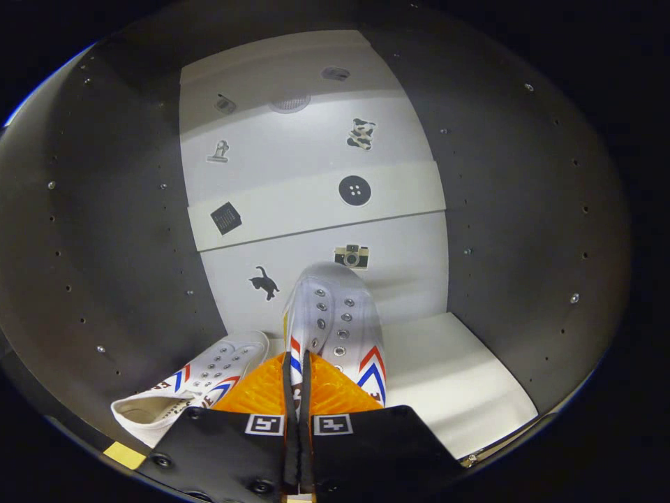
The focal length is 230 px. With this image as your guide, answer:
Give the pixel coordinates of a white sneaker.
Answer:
[337, 314]

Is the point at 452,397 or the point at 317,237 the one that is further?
the point at 317,237

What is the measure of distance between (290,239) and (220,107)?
10.11 inches

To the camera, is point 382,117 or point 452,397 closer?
point 452,397

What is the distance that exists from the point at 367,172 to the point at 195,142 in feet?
0.80

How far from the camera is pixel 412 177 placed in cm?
26.4

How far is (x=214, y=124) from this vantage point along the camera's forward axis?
0.25 m

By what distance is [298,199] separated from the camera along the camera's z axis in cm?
26.4

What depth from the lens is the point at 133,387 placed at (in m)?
0.10

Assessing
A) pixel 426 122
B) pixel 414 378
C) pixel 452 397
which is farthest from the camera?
pixel 426 122

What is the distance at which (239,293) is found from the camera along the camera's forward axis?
0.28 meters

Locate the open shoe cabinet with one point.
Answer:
[93,230]

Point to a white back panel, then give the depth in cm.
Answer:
[309, 154], 25.7 cm

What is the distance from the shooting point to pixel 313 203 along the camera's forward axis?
0.27m

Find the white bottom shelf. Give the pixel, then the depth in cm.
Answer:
[449, 377], 16.6 cm

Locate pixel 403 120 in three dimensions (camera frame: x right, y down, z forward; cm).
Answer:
(9.9, -20.1, 25.2)

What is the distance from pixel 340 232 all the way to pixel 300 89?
244 mm

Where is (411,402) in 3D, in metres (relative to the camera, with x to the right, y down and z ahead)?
(0.073, 0.146, 0.147)

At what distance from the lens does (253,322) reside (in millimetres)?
291

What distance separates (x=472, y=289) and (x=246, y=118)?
0.38 metres

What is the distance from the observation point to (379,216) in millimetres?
271
